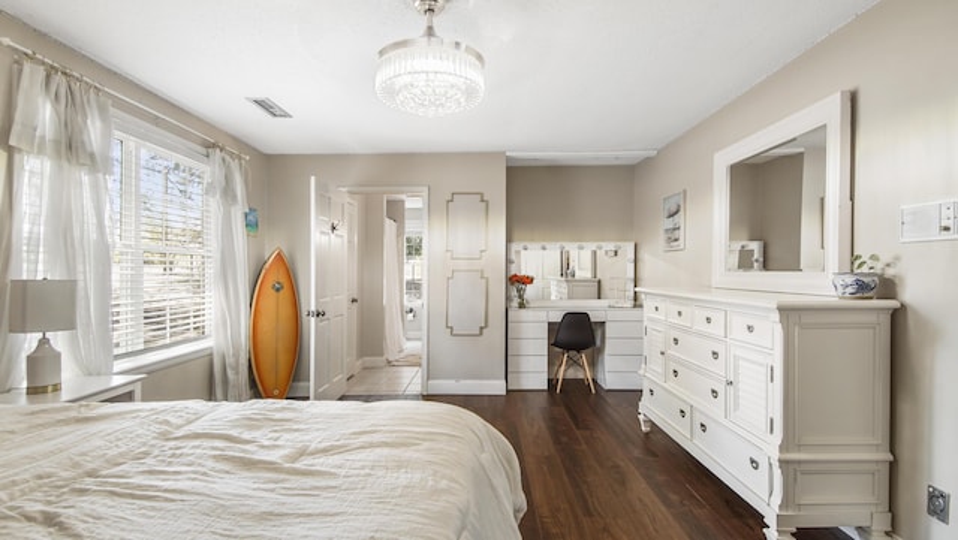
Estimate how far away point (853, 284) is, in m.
1.868
